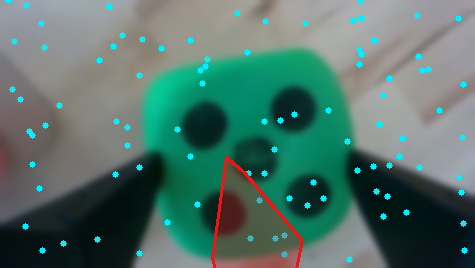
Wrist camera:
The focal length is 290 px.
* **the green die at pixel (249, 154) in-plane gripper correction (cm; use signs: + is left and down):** 0.3, -0.4
